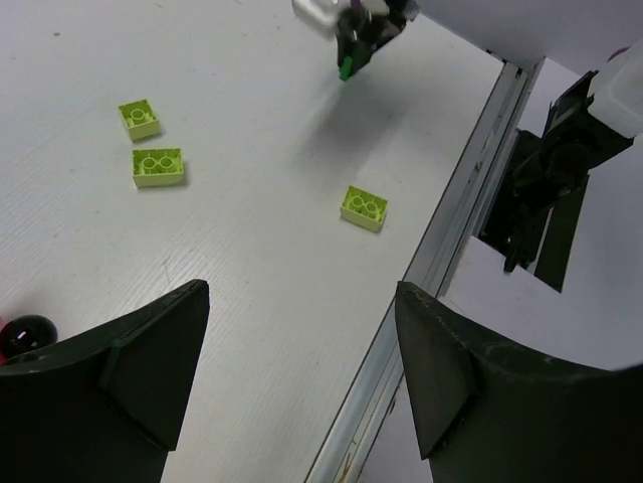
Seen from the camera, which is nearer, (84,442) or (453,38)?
(84,442)

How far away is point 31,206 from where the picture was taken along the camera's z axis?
366mm

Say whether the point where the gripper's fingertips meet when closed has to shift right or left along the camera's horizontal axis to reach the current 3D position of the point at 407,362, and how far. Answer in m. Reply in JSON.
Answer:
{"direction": "right", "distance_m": 0.036}

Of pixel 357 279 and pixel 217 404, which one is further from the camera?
pixel 357 279

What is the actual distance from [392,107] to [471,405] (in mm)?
497

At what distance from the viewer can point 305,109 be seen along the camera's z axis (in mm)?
484

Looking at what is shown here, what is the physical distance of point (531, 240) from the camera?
0.475 metres

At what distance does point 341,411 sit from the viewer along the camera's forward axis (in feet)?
1.166

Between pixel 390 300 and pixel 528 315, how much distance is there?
0.162m

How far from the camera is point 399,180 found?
472 mm

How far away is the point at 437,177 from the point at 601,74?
18.5 centimetres

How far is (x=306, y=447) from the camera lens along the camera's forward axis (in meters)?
0.337

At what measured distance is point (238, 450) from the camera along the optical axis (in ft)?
1.066

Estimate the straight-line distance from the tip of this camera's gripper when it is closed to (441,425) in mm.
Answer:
72

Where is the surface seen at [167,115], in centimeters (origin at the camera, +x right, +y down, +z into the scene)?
(-16.4, -14.5, 43.8)

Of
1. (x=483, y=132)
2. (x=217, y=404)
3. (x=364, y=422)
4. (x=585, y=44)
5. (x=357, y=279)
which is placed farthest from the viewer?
(x=585, y=44)

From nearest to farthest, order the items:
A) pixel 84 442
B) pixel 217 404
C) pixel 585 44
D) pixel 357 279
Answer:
pixel 84 442, pixel 217 404, pixel 357 279, pixel 585 44

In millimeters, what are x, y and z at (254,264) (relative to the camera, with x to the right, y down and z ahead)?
(-59, 19, 391)

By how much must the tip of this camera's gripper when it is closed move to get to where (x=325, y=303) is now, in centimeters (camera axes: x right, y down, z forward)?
(1.6, 4.1, 24.2)

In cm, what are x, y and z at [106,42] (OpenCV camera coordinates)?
(-24.4, -23.8, 46.0)

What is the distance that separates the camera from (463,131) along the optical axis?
1.740ft

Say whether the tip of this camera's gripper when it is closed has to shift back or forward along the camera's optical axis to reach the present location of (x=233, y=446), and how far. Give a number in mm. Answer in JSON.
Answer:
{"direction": "forward", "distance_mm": 175}

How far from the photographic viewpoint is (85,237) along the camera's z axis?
1.200 feet

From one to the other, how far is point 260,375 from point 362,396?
9.6 centimetres

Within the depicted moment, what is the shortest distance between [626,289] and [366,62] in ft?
1.375

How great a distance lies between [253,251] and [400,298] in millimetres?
274

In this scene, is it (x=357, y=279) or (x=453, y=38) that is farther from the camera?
(x=453, y=38)
